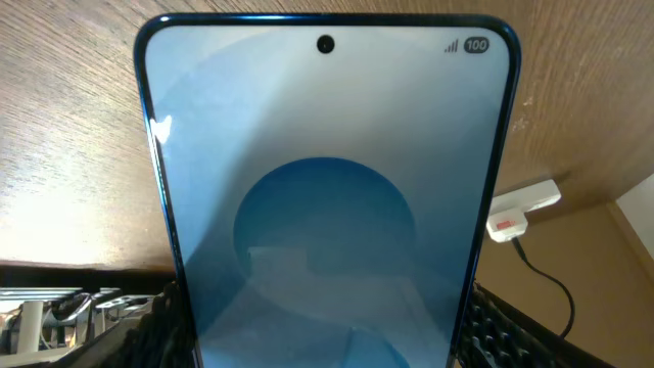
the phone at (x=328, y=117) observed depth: 2.7 inches.
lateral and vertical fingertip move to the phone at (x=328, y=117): Right: 0.0 inches, up: 2.1 inches.
